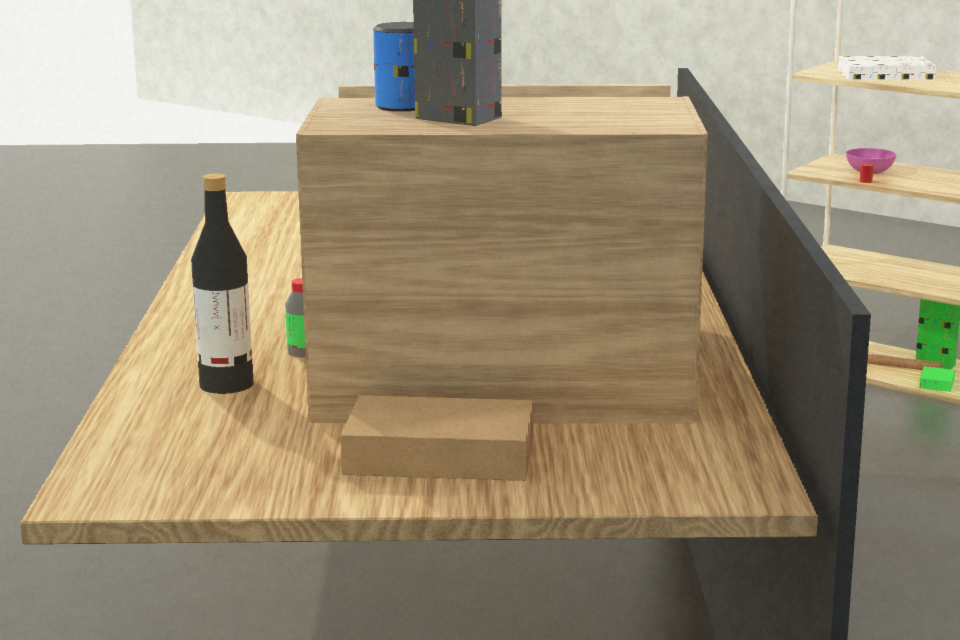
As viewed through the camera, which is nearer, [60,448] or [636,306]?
[636,306]

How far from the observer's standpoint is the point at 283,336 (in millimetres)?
2499

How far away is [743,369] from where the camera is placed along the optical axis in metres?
2.35

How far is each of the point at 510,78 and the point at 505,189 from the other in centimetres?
435.7

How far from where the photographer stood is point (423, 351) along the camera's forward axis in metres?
2.13

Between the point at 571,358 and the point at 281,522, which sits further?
the point at 571,358

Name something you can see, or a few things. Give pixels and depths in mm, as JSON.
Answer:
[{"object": "box", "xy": [438, 438], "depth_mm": 1975}, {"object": "bottle", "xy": [221, 298], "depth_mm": 2225}]

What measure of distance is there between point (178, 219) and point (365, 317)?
11.751 feet

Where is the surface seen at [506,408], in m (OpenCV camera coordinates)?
(0.034, 0.112, 2.065)

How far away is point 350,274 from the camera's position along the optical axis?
2098 mm

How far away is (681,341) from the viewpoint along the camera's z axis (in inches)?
83.31

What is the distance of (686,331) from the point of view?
211.2cm

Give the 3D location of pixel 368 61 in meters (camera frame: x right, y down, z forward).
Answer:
(-0.462, -1.071, 6.757)

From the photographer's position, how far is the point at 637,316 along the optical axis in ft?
6.91

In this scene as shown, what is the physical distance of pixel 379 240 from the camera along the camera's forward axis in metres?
2.08

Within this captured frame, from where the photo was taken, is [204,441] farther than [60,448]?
No

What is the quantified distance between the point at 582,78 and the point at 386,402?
13.816 feet

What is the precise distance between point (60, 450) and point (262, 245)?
97.6 cm
